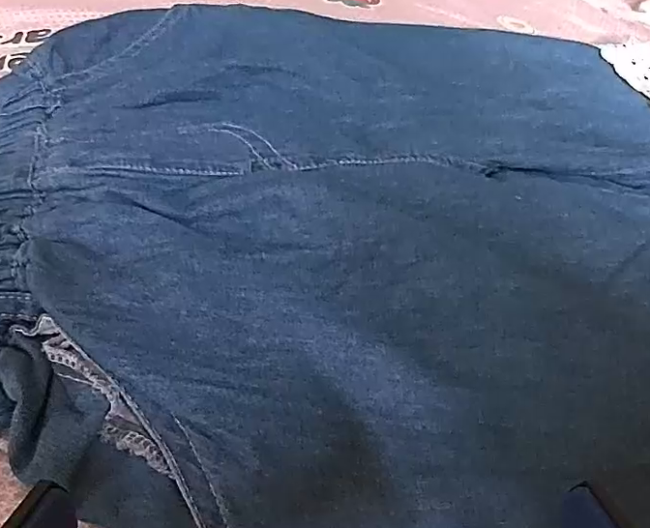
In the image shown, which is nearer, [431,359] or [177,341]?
[177,341]

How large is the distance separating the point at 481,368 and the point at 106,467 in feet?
0.395

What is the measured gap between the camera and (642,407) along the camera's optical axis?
0.625 ft

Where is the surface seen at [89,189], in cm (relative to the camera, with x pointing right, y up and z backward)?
(-8.8, 3.0, -21.1)

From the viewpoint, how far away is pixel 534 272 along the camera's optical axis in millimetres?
222

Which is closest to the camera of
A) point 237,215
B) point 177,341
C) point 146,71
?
point 177,341

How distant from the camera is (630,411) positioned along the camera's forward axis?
0.188m

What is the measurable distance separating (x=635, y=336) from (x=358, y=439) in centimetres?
12.5

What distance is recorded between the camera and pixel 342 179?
241mm

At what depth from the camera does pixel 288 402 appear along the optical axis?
0.165 meters

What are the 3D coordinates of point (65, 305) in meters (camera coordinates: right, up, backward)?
(-0.077, -0.011, -0.166)

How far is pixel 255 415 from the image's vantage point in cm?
15.8

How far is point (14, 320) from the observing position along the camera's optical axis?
6.48 inches

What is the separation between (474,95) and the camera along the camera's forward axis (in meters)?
0.345

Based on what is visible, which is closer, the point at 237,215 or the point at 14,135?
the point at 237,215

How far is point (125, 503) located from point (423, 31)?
367 mm

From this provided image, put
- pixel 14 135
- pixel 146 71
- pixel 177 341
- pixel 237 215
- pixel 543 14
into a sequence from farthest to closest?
pixel 543 14
pixel 146 71
pixel 14 135
pixel 237 215
pixel 177 341

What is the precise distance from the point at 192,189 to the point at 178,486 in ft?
0.388

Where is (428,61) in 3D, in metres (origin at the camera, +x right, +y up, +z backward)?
(0.066, 0.130, -0.361)

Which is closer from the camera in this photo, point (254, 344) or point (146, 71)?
point (254, 344)

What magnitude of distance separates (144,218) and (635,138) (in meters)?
0.340

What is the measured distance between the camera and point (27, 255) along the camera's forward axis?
0.588 feet
